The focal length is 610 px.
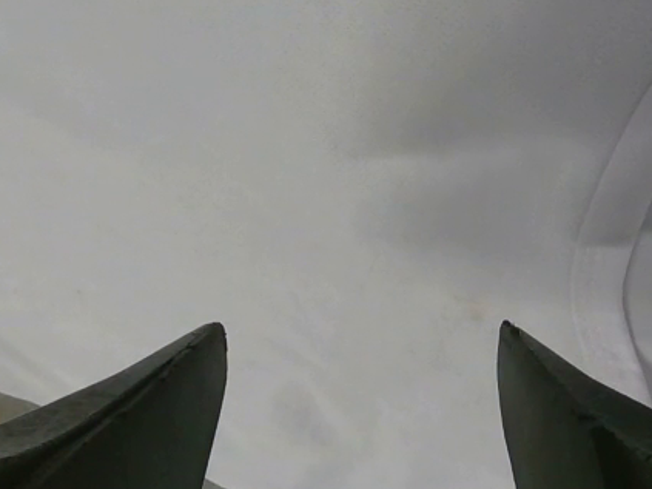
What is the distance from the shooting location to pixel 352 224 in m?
0.19

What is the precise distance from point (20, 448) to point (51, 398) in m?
0.33

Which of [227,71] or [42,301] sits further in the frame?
[42,301]

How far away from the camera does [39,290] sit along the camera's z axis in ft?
0.97

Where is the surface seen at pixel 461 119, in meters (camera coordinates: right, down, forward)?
(0.035, -0.032, 0.155)

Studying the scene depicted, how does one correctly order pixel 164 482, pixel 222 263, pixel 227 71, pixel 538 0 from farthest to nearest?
pixel 222 263 → pixel 227 71 → pixel 538 0 → pixel 164 482

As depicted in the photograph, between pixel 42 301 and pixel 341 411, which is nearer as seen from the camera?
pixel 341 411

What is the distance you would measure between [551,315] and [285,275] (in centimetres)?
9.2

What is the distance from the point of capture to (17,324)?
1.074ft

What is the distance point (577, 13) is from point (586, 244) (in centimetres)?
6.3

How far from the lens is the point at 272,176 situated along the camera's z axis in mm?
194

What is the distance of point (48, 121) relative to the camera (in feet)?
0.72

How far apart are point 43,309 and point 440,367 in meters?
0.20

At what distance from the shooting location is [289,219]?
202 mm

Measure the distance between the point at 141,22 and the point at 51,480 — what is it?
0.14 m

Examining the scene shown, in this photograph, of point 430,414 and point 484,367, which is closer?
point 484,367

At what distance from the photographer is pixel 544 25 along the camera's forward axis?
0.13m

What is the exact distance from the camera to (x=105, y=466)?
8.7 centimetres

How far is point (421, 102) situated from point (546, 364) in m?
0.08

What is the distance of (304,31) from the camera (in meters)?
0.16

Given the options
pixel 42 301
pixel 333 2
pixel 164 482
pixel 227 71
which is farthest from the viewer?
pixel 42 301

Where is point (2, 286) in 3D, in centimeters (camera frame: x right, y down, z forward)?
(-15.7, 2.1, 30.8)

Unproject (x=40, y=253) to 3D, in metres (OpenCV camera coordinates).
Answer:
(-0.124, 0.004, 0.275)
